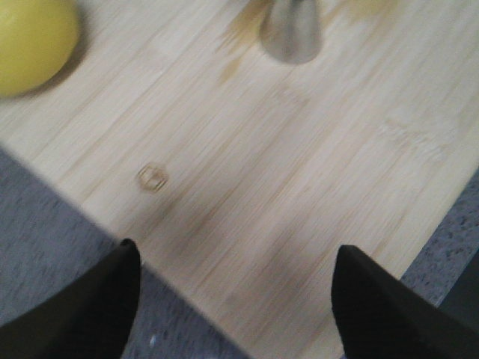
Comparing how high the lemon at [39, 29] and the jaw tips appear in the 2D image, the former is higher.
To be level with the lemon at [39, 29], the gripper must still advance 97 mm.
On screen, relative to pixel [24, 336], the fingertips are higher.
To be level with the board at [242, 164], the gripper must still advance 102 mm.
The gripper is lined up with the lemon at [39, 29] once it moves 96 mm to the left and 70 mm up.
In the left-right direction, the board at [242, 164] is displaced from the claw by 3 mm to the right.
